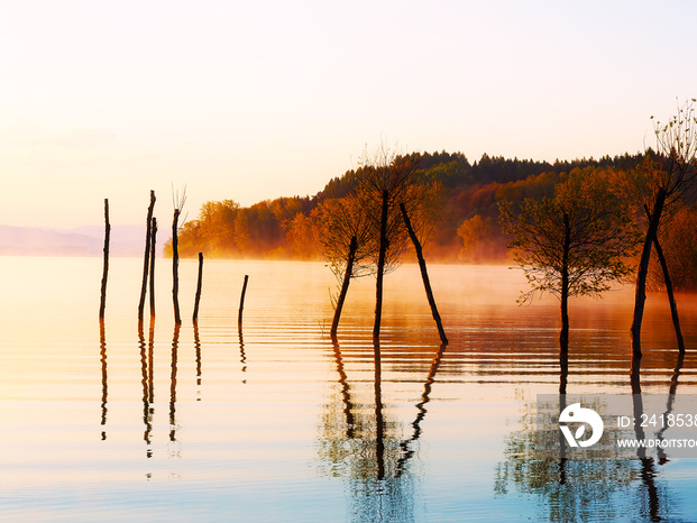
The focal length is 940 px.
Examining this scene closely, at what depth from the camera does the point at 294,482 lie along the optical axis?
43.2 feet

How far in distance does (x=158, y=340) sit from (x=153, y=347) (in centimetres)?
262

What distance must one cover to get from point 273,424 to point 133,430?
2.56 m

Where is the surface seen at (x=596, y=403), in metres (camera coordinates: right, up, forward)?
(5.30, -3.03, 19.94)

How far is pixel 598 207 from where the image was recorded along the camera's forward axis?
108ft

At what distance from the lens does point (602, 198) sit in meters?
33.5

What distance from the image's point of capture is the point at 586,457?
1452cm

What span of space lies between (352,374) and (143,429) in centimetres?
901

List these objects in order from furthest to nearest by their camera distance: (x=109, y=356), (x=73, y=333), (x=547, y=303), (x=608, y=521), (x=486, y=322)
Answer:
1. (x=547, y=303)
2. (x=486, y=322)
3. (x=73, y=333)
4. (x=109, y=356)
5. (x=608, y=521)

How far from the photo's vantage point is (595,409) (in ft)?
63.1

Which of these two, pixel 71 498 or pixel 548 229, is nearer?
pixel 71 498

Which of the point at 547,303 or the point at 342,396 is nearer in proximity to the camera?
the point at 342,396

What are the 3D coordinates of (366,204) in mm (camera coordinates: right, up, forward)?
(721, 2273, 37557)

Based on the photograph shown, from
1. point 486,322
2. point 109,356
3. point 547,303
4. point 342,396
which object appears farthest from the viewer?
point 547,303

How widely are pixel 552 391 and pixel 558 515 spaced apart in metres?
10.8

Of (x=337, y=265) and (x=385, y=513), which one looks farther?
(x=337, y=265)

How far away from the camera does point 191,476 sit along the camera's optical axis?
13.4 m

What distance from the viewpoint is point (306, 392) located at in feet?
71.6

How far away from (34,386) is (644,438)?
14.3m

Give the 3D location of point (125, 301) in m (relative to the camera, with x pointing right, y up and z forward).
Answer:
(-15.35, -2.74, 64.55)

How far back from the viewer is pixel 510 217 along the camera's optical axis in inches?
1320

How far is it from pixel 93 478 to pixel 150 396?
24.9 ft

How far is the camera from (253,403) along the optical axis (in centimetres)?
2010
